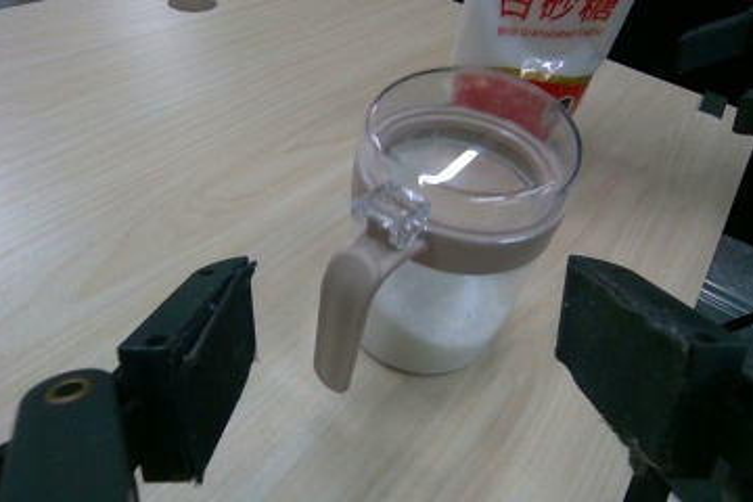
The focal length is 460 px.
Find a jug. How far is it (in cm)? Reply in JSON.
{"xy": [469, 155], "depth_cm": 18.4}
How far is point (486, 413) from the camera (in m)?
0.20
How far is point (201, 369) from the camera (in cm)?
7.4
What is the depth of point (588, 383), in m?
0.09
